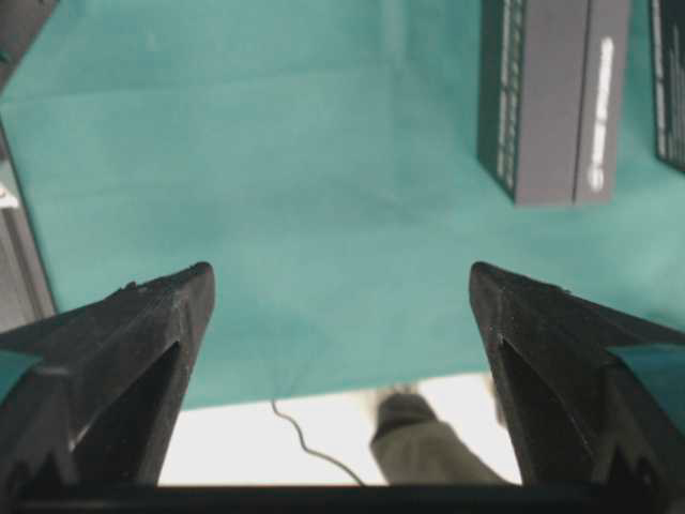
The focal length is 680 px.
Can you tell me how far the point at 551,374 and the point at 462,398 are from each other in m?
1.291

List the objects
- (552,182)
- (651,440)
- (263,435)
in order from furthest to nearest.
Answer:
1. (263,435)
2. (552,182)
3. (651,440)

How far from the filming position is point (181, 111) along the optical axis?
16.40 inches

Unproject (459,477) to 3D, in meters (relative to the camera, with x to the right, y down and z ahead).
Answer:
(0.205, 0.359, 1.087)

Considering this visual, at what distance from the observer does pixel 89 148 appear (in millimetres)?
421

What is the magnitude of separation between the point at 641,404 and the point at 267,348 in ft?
1.339

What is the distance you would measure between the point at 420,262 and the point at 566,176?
0.453 feet

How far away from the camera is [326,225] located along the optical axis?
1.488 feet

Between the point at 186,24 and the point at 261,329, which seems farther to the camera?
the point at 261,329

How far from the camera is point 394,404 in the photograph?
136.7 centimetres

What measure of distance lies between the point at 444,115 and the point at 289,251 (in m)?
0.135

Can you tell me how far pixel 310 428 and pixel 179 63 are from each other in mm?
1060

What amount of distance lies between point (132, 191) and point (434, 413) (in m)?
1.044

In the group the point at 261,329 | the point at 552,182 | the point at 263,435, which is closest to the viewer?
the point at 552,182

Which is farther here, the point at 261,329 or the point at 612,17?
the point at 261,329

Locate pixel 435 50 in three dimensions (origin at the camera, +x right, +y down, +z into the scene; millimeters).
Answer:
(63, -123, 415)

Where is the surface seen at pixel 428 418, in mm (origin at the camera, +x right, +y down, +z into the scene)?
(191, 326, 1338)

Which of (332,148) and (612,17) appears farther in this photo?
(332,148)

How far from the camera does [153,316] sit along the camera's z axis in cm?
13.3

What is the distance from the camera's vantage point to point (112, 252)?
44.9 centimetres

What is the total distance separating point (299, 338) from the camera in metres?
0.484

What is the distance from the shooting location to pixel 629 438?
0.090m

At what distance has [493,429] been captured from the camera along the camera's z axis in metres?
1.397
